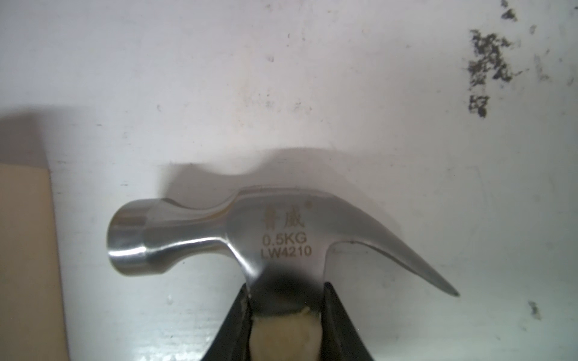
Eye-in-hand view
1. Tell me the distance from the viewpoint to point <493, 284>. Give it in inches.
4
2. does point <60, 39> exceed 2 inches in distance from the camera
yes
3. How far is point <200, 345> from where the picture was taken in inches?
4
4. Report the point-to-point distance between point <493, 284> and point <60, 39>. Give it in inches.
10
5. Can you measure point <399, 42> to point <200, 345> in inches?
7
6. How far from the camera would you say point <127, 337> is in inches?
4
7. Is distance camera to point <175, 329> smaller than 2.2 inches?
no
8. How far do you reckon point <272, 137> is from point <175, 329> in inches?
4
